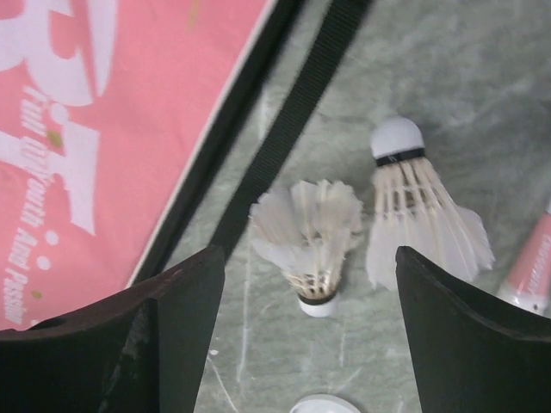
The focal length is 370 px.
Suppose a fan blew on the racket handle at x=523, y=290 from the side that faces away from the centre of the picture. Which way would it get pushed, left or right?
=> left
To correct an aim that landed on the racket handle when the shuttlecock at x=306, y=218 was the target, which way in the image should it move, left or right?
=> left
In a Cartesian frame with y pointing up over the image, would subtracting the y of the shuttlecock from the y of the racket handle give a positive or negative number?
=> negative
If this photo were turned upside down, which would then appear lower in it: the shuttlecock or the racket handle?
=> the shuttlecock
